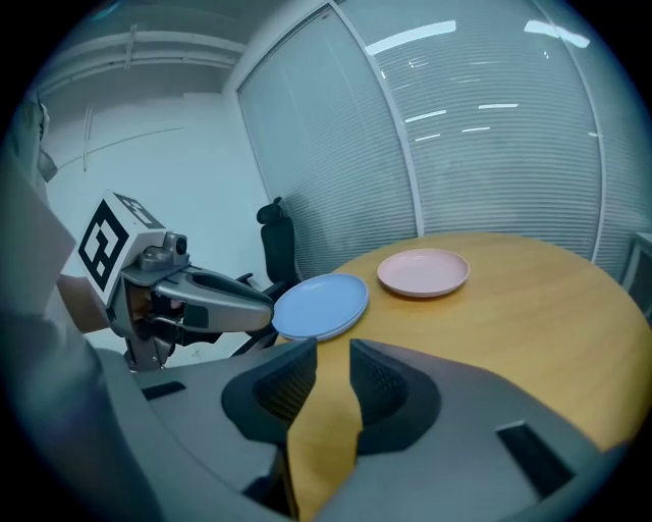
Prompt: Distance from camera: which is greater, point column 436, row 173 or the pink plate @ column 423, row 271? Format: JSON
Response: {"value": "point column 436, row 173"}

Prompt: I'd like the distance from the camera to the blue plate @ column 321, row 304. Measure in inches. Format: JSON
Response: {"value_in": 18.2}

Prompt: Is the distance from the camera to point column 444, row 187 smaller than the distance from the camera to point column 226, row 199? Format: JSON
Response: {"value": true}

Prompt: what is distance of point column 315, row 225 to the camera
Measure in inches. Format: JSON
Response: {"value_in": 50.6}

